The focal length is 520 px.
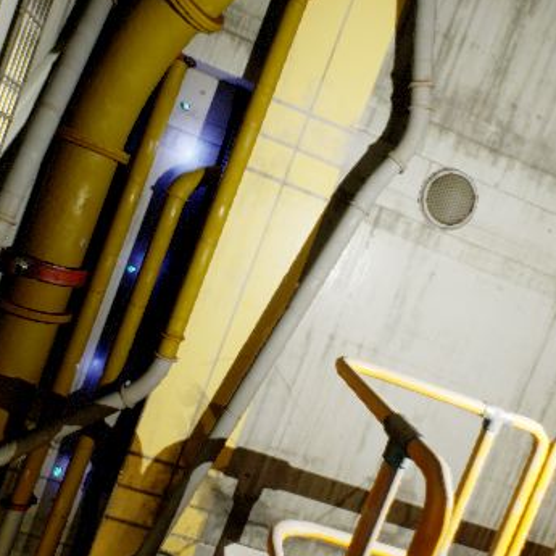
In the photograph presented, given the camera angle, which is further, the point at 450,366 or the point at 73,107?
the point at 450,366

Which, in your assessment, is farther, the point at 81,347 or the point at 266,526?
the point at 266,526

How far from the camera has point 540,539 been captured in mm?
7823

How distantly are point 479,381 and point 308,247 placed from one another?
3153mm

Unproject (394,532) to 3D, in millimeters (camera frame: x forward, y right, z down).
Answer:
(7487, 1671, 3677)

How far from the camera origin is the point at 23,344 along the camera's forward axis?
627 cm

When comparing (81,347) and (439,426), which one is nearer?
(81,347)

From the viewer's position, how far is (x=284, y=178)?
6.73 m

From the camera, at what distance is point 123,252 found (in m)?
6.99

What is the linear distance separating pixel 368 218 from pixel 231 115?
2303 mm

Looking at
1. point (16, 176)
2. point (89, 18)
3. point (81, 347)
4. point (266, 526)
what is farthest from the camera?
point (266, 526)

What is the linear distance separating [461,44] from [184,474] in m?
6.68

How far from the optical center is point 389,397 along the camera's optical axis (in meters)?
7.25

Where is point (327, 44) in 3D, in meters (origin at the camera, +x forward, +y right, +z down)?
(6.62, 0.64, -3.00)

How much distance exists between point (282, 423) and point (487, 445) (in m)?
4.30

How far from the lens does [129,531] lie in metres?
6.95

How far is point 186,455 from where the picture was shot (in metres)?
6.95

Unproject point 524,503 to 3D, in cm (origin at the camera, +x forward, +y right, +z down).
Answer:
(315, 149, 137)

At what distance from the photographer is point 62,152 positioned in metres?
6.14

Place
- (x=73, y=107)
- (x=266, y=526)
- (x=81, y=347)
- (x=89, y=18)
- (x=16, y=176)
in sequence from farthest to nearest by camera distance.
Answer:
(x=266, y=526), (x=81, y=347), (x=73, y=107), (x=89, y=18), (x=16, y=176)

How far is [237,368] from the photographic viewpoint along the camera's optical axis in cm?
692

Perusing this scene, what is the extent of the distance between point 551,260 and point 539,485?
16.5ft

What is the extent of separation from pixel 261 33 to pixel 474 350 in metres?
5.16
